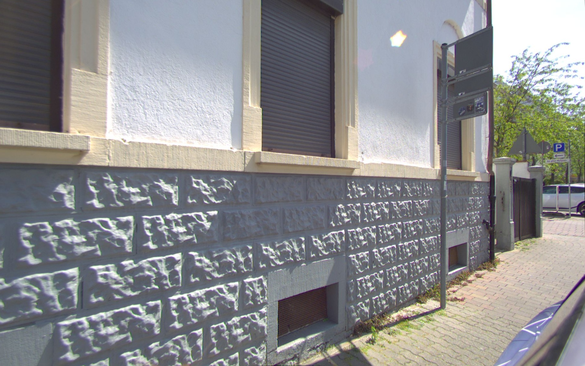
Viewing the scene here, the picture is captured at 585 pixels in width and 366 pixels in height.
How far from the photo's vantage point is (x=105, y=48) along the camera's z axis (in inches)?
62.9

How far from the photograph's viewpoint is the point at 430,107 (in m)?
4.04

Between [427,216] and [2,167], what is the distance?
13.1 feet

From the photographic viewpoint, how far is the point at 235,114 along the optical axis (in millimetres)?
2155

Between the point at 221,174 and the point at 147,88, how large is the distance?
26.0 inches

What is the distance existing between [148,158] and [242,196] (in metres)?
0.64

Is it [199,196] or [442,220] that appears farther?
[442,220]

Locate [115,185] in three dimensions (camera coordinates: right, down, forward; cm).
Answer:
(-92, 3, 161)

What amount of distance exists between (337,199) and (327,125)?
0.69 m

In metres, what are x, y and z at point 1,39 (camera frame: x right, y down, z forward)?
(-1.35, -0.63, 1.42)

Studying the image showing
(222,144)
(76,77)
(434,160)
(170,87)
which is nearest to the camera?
(76,77)

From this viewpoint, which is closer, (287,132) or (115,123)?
(115,123)

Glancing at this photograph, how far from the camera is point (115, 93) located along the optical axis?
167 centimetres

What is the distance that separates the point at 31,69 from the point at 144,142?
1.97 ft

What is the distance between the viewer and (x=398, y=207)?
341 cm

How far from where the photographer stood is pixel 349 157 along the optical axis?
9.68 ft

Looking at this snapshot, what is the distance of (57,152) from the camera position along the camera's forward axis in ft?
4.70

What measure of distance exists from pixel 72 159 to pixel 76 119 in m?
0.20

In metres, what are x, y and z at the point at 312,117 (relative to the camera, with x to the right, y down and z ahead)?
(0.21, -0.54, 2.77)

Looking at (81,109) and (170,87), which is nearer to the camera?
(81,109)

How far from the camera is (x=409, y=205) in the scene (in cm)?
357

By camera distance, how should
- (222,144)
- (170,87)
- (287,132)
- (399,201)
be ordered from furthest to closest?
(399,201)
(287,132)
(222,144)
(170,87)

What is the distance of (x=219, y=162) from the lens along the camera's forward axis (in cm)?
198
